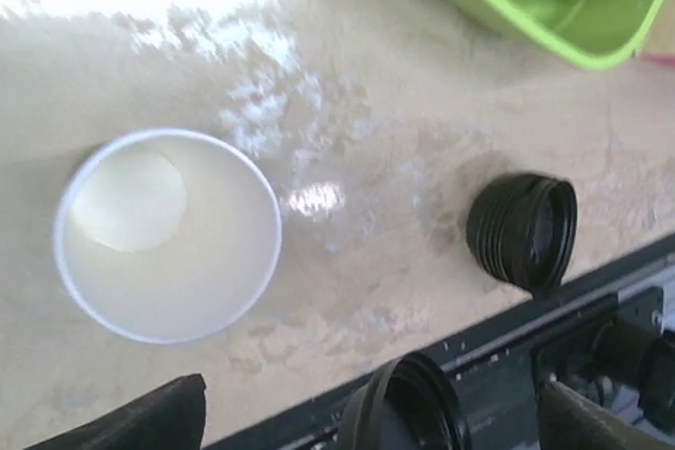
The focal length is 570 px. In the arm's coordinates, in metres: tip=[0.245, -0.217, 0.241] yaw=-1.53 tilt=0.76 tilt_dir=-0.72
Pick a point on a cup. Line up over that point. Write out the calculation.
Cup: at (168, 216)
Where the gripper would land: (166, 229)
Offset right in the picture ≈ 0.002 m
Offset up in the picture ≈ 0.008 m
Picture right, in the arm's axes = (cos(yaw), sin(yaw)) = (cos(-1.53), sin(-1.53)) = (0.041, -0.999)
Picture up, in the arm's axes = (-sin(yaw), cos(yaw)) = (0.999, 0.041)
Move = offset right × picture right + offset up × picture up = 0.002 × (0.041, -0.999) + 0.008 × (0.999, 0.041) = (0.008, -0.002) m
Target = tip + move = (0.245, -0.217) + (0.008, -0.002) = (0.253, -0.219) m
Length of the move = √(0.008² + (-0.002)²) = 0.008 m
Lined up before the move (within 0.02 m)? 0.008 < 0.02, so yes
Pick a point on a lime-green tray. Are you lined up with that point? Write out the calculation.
Lime-green tray: at (597, 32)
Where the gripper would land: (166, 229)
Offset right in the picture ≈ 0.297 m
Offset up in the picture ≈ 0.120 m
Picture right, in the arm's axes = (cos(yaw), sin(yaw)) = (cos(-1.53), sin(-1.53)) = (0.041, -0.999)
Picture up, in the arm's axes = (-sin(yaw), cos(yaw)) = (0.999, 0.041)
Move = offset right × picture right + offset up × picture up = 0.297 × (0.041, -0.999) + 0.120 × (0.999, 0.041) = (0.132, -0.292) m
Target = tip + move = (0.245, -0.217) + (0.132, -0.292) = (0.377, -0.509) m
Length of the move = √(0.132² + (-0.292)²) = 0.320 m
Lined up (within 0.02 m)? 0.320 ≥ 0.02, so no
